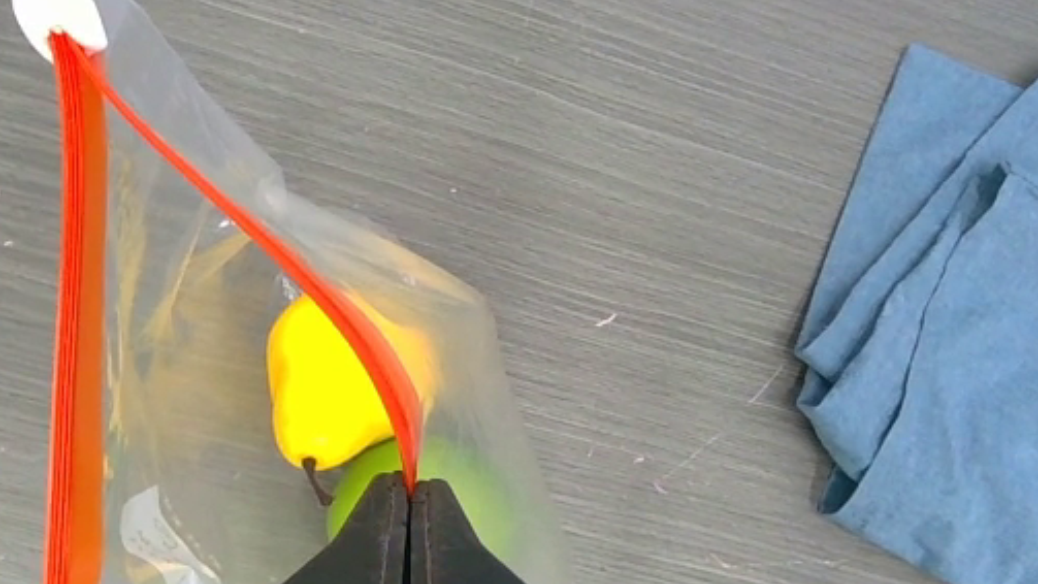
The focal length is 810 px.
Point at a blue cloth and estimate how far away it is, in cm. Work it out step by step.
Pixel: (948, 327)
Endpoints: (944, 56), (944, 578)
Span in pixels = 578 - 56 = 522 px
Actual span ≈ 29.0 cm
Distance from the camera = focal length · actual span / span in pixels = 810 · 29.0 / 522 = 45.0 cm
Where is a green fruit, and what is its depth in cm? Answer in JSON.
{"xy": [479, 492], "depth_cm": 39.1}
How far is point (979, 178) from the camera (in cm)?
43.2
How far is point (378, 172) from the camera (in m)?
0.407
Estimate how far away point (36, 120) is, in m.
0.386
